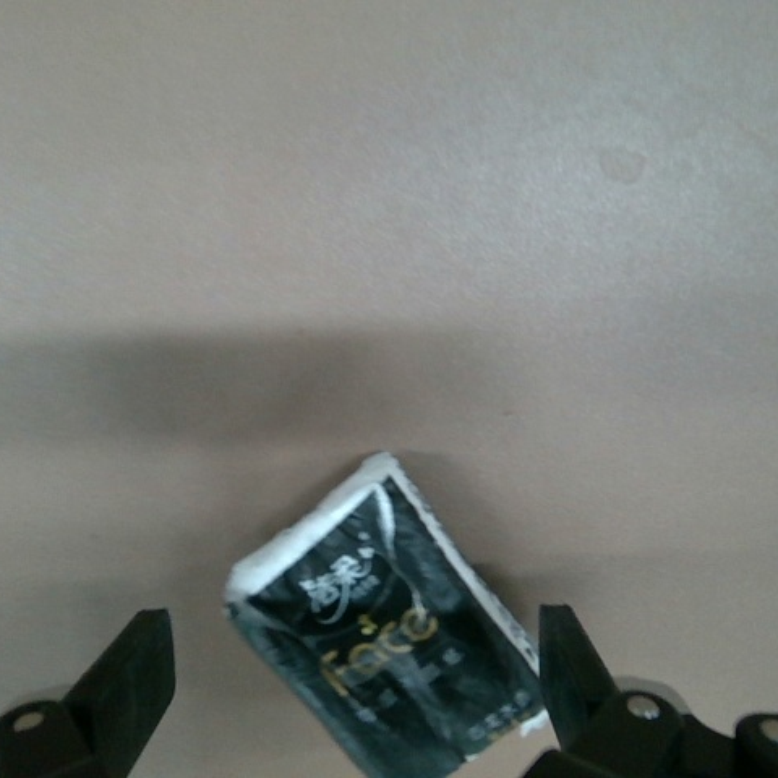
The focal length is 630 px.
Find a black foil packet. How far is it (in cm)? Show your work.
Pixel: (363, 607)
Endpoints: (306, 703), (475, 576)
Size in pixels = √((475 - 306)² + (703 - 576)²) = 211 px
Actual size ≈ 5.6 cm
Depth = focal length × actual size / size in pixels = 630 × 5.6 / 211 = 16.7 cm
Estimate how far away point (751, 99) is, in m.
0.152
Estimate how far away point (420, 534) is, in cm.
15.8
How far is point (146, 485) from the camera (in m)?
0.169
